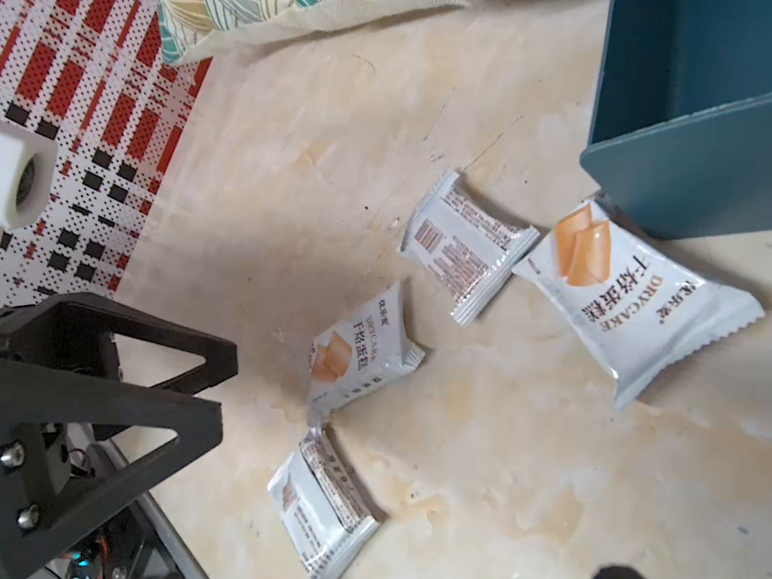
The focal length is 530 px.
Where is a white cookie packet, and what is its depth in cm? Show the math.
Position in the image: (642, 309)
Edges: (578, 208), (687, 355)
Apparent size = √((687 - 578)² + (355 - 208)²) = 183 px
Real size ≈ 6.8 cm
Distance = focal length · real size / apparent size = 530 · 6.8 / 183 = 19.7 cm
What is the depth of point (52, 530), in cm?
18.0
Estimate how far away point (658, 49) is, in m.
0.220
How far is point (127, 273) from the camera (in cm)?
68.8
